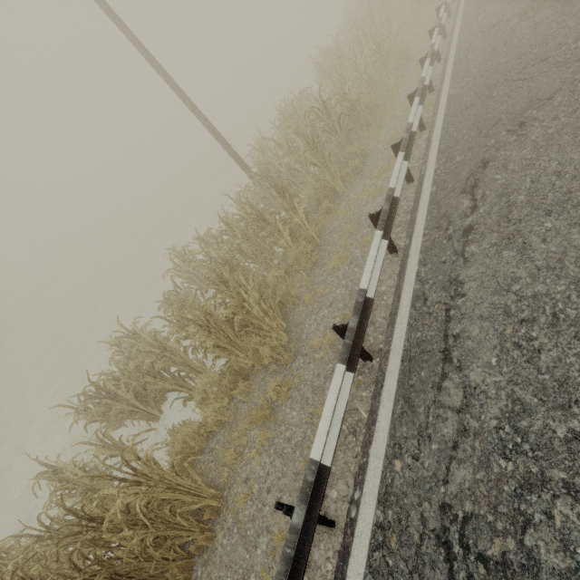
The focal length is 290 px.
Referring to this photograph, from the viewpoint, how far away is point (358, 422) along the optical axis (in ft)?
11.9

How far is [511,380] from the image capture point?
2789 mm

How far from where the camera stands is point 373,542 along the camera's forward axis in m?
2.71

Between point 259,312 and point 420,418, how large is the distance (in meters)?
2.91

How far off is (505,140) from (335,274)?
3596mm

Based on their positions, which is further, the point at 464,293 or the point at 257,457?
the point at 257,457

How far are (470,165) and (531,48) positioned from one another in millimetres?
3597

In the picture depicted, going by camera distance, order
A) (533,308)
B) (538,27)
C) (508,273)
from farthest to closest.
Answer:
(538,27)
(508,273)
(533,308)

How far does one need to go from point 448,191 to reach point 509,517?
453 centimetres

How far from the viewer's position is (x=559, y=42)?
5.57m

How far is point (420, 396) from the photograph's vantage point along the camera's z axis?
323 centimetres

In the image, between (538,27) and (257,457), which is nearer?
(257,457)

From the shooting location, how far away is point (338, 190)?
7523 millimetres

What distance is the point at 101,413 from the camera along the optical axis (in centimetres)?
716

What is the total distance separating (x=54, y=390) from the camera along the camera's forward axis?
1406cm

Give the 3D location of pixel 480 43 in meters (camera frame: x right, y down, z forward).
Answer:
(5.05, -6.52, 7.68)

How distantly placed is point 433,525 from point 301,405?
213cm

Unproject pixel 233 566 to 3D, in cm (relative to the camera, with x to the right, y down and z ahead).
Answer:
(-68, 333, 348)

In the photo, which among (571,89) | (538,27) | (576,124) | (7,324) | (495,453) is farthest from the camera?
(7,324)

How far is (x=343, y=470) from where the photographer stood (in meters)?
3.36

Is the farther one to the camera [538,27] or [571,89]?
[538,27]

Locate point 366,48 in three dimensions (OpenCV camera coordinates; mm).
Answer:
(2789, -8797, 10562)
